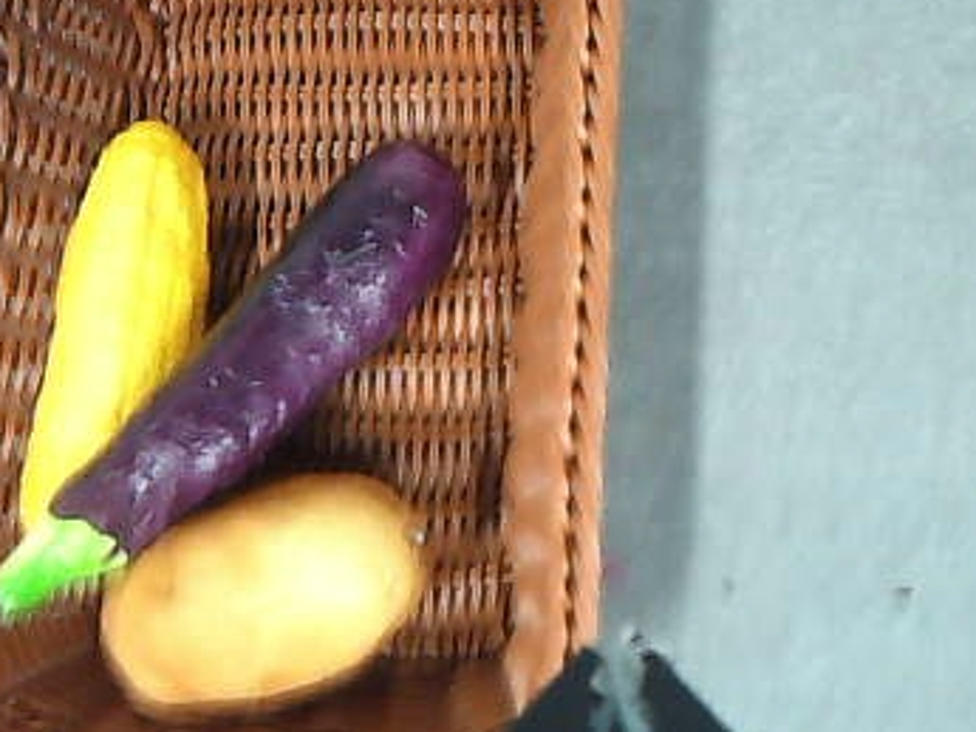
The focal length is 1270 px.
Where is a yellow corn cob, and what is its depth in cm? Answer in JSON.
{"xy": [117, 309], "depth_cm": 35.8}
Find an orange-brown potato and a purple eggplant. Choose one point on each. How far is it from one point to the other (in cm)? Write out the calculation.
Orange-brown potato: at (261, 592), depth ≈ 32.8 cm
Purple eggplant: at (272, 354), depth ≈ 34.4 cm
Offset in the image plane ≈ 6.2 cm
Depth offset = 34.4 - 32.8 = 1.6 cm
Straight-line distance = √(offset in the image plane² + depth offset²) = √(6.2² + 1.6²) = 6.4 cm
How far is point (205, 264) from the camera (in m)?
0.38
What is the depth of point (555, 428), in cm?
33.6
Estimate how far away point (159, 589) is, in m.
0.33
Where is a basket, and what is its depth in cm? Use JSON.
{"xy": [555, 320], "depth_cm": 34.2}
